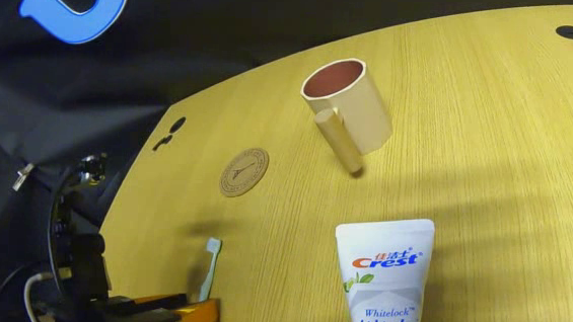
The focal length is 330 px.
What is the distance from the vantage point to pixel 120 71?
735mm

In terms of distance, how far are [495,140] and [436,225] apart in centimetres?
12.9

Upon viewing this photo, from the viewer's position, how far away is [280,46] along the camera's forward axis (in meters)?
0.673

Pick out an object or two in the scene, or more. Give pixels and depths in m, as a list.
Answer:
- cup (351, 99): 0.328 m
- white toothpaste tube (384, 290): 0.117 m

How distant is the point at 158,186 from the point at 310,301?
46.3 centimetres

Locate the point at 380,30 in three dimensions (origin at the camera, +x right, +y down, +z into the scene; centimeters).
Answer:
(17.0, -30.5, 59.8)

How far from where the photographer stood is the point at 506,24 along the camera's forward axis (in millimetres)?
431

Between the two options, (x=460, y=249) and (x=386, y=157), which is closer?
(x=460, y=249)

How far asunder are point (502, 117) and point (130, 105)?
0.921 metres

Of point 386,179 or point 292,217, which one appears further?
point 292,217

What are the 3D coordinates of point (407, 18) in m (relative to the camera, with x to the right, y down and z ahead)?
(0.208, -0.320, 0.549)

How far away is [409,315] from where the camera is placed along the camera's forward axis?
0.109 meters

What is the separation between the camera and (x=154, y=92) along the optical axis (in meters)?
0.834

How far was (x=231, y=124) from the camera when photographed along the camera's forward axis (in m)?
0.632

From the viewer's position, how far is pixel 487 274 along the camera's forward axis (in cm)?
21.2

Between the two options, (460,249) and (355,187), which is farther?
(355,187)

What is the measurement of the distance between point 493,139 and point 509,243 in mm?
139

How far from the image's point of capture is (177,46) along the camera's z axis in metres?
0.680
